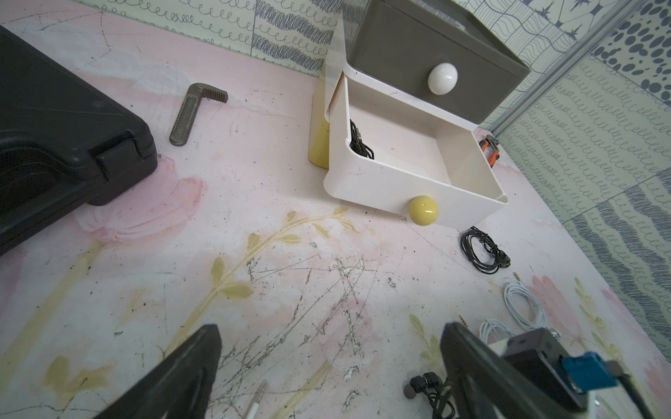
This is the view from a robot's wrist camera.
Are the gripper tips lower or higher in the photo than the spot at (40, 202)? Lower
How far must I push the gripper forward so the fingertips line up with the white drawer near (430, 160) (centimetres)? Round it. Around 27 centimetres
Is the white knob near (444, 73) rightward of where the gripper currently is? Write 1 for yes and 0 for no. 1
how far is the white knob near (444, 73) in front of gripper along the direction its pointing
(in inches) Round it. Around 8 inches
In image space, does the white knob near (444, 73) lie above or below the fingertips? Above
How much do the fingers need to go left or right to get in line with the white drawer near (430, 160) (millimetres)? Right 146 millimetres
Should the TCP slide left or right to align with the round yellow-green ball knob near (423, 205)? Right
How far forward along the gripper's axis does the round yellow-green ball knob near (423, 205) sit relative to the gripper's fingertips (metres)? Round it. Around 0.14 metres
